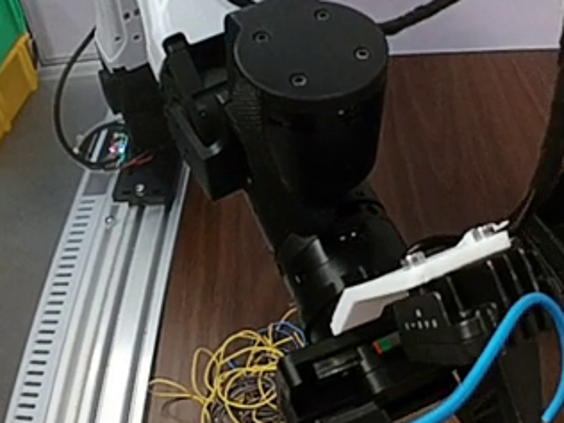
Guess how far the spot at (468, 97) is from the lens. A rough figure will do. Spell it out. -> Six hundred ninety-two millimetres.
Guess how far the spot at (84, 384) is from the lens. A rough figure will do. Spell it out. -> Four hundred ninety-one millimetres.
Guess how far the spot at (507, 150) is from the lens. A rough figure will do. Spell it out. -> Six hundred twenty-three millimetres.
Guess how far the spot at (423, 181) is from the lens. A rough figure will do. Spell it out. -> Six hundred eight millimetres.
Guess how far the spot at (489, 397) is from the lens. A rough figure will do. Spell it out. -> Two hundred twenty-four millimetres.
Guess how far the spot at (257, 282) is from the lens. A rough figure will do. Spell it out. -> Five hundred forty-seven millimetres.
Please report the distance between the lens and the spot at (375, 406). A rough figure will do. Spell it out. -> Two hundred two millimetres.
